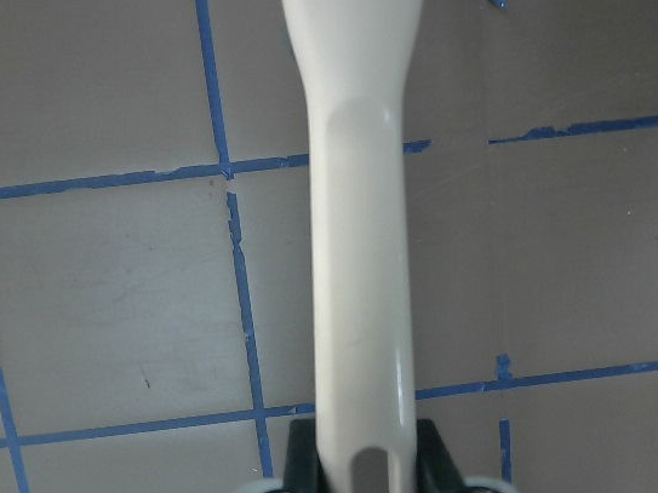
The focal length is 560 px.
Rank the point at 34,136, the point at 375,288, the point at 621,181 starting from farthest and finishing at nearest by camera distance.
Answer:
the point at 621,181, the point at 34,136, the point at 375,288

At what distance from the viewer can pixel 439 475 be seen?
0.414ft

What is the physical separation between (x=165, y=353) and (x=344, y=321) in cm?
43.0

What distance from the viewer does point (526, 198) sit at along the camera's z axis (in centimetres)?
52.0

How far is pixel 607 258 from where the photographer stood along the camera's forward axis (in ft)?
1.755

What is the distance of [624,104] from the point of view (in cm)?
51.0

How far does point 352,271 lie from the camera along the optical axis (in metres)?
0.135

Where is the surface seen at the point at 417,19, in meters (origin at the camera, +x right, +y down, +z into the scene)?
(0.023, -0.059, 0.148)

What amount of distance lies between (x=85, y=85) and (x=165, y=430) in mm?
327

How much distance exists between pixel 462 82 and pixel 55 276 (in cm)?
40.5

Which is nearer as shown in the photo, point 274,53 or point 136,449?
point 274,53

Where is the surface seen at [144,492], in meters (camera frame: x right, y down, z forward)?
(-0.183, 0.244, 0.550)

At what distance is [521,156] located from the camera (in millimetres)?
513

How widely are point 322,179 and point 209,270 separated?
392 mm

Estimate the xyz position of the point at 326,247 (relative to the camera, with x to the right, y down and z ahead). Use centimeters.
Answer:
(-0.1, 0.0, 13.8)

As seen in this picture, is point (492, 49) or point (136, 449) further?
point (136, 449)

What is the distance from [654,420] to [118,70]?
612 millimetres

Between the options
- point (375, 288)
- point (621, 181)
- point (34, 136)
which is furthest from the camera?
point (621, 181)

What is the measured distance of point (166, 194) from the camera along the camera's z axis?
0.500 m

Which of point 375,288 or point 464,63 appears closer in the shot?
point 375,288

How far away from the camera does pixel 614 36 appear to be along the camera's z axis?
499 mm

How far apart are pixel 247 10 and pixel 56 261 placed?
0.279 m

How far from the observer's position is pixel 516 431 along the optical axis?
1.845 feet
